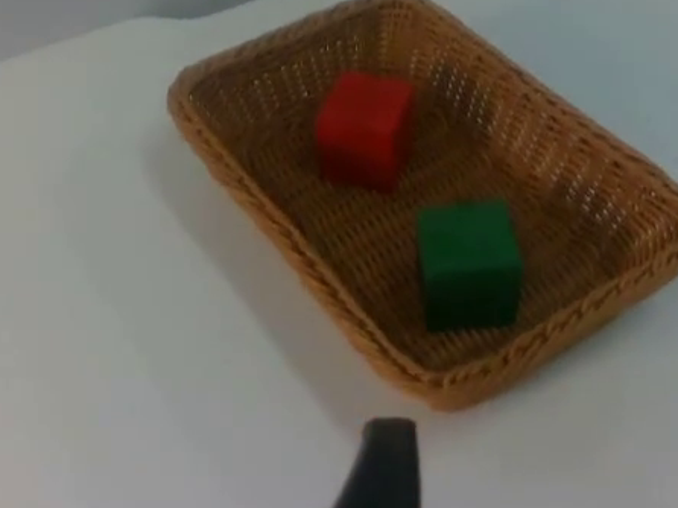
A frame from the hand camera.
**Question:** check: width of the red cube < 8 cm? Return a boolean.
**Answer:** true

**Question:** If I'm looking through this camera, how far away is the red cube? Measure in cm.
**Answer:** 55

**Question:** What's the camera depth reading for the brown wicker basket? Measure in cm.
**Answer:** 53

